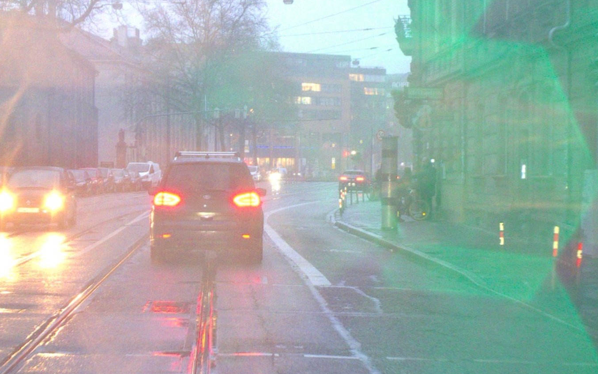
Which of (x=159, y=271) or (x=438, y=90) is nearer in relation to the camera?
(x=159, y=271)

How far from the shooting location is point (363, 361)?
12.5m

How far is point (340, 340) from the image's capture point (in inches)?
540

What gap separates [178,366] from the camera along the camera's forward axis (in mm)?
11818

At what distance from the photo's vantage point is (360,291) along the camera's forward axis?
1966 centimetres

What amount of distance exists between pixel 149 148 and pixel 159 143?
0.65 feet

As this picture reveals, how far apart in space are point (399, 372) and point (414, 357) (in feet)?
3.84

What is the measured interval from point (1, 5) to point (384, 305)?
140ft

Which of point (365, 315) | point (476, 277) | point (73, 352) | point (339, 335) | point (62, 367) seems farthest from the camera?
point (476, 277)

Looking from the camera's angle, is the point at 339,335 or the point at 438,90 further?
the point at 438,90

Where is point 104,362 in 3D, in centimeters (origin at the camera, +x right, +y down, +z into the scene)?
(-153, 137, 1187)

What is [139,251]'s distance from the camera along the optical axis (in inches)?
929

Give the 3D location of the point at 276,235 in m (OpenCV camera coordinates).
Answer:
(-0.35, 0.76, 23.90)

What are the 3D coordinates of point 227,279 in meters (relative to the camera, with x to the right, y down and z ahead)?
(-1.12, 1.43, 23.67)

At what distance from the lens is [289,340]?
1360cm

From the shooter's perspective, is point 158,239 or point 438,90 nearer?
point 158,239

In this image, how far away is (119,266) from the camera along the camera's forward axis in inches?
929

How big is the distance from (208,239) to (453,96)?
21.5m

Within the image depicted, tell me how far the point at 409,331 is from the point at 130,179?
380 inches

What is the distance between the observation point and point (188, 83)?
77.4 ft

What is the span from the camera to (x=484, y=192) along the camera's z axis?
39904mm

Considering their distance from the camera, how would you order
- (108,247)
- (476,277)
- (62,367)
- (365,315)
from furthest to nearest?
(108,247)
(476,277)
(365,315)
(62,367)

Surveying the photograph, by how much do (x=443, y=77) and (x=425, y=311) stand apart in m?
30.9
